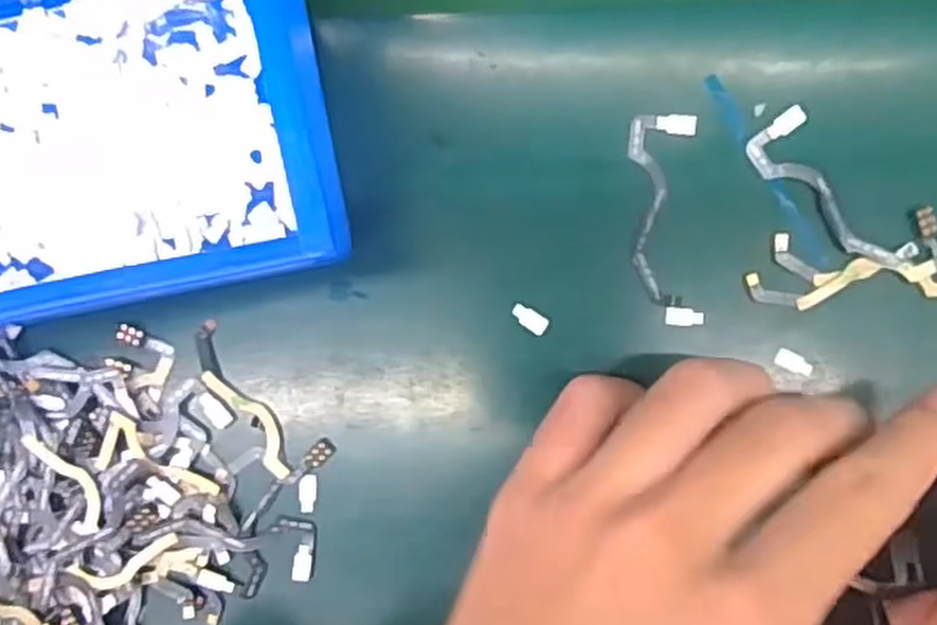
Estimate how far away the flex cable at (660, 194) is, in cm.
23.8
